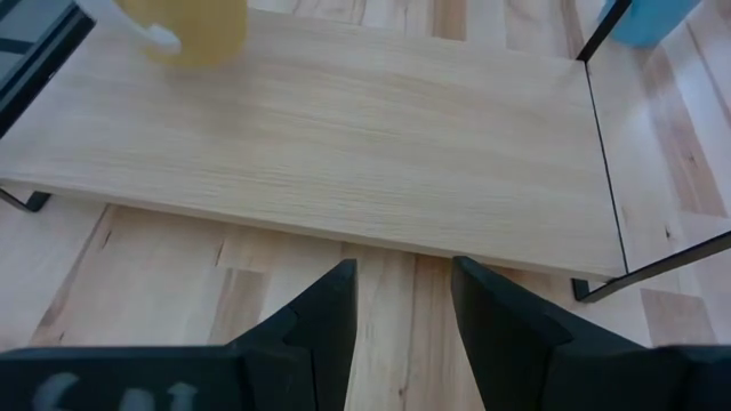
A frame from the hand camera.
Give me the direct distance from point (x=560, y=179) to point (x=276, y=252). [millimeters] Number only.
206
Can you estimate how far point (x=687, y=53) is from point (x=376, y=379), in millimeters? Number only.
492
Estimate depth: point (x=355, y=175). [millimeters] Number only.
247
I want to know how far point (x=376, y=379) is from the camera. [millimeters] Number only.
230
What's the distance from my viewpoint to point (x=276, y=252), in millimeters? Number only.
263
Give the 3D distance separating point (x=687, y=303) and point (x=473, y=217). [millimeters] Number only.
179
More than 310 millimetres between the camera and point (x=473, y=217)?
No
Is the distance from the camera to point (x=687, y=303) greater than the distance to point (x=687, y=53)?
No
